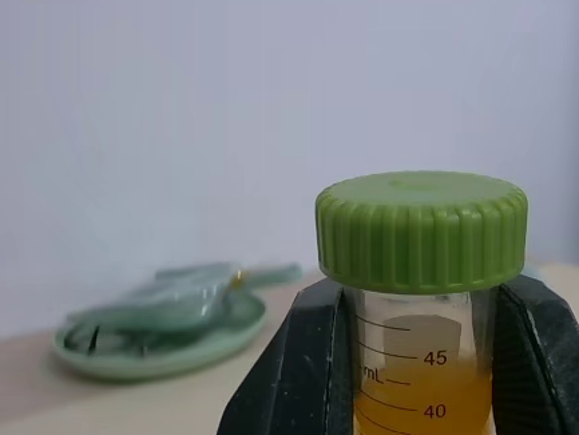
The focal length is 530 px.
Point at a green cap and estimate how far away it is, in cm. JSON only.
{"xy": [415, 233], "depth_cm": 7.0}
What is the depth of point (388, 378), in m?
0.087
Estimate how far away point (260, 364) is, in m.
0.072
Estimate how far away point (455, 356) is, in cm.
8.4
